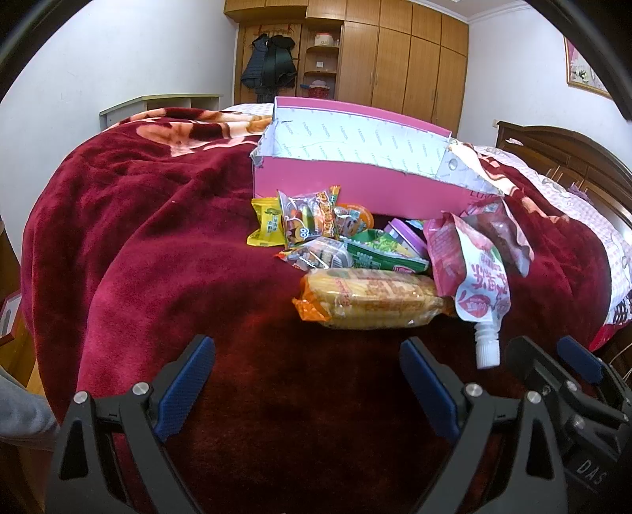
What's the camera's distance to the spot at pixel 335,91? It's roughly 2.291 metres from the lens.
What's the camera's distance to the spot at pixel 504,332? It's roughly 0.128 metres from the lens.
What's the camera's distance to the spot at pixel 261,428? It's roughly 0.088 metres from the lens.
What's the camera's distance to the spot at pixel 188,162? It's roughly 0.272 metres from the lens.
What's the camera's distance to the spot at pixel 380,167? It's roughly 0.185 metres from the lens.
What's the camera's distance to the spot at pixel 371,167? It's roughly 0.186 metres from the lens.
